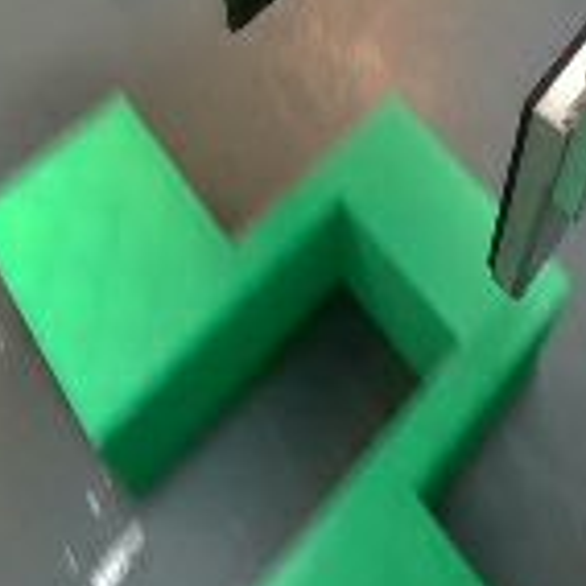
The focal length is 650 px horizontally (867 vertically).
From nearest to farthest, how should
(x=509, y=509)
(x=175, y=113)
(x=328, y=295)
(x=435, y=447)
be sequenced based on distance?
(x=435, y=447)
(x=509, y=509)
(x=328, y=295)
(x=175, y=113)

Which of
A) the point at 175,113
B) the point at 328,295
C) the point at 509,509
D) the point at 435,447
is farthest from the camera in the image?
the point at 175,113

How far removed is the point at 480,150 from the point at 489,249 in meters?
0.056

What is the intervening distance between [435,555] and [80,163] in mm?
113

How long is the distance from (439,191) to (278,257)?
0.140 ft

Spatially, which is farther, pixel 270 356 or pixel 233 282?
pixel 270 356

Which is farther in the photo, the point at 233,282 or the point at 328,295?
the point at 328,295

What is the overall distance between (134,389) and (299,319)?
2.05 inches

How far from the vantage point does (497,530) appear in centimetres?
15.8

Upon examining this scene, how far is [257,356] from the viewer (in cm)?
17.6

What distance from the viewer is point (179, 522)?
165mm

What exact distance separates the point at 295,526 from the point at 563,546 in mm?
66

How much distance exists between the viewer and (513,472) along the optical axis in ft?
0.534

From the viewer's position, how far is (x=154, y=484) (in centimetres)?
16.8

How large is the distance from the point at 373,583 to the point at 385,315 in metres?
0.061

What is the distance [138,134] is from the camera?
0.173m

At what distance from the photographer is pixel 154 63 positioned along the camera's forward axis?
0.224 metres

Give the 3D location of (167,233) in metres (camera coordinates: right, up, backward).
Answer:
(-0.031, 0.011, -0.160)

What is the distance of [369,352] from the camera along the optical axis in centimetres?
17.8

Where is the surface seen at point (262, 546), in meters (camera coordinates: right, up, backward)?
(-0.007, -0.046, -0.161)

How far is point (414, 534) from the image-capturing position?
130 millimetres

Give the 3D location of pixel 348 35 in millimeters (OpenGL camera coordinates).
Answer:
(20, 69, -224)

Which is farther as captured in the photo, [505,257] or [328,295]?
[328,295]
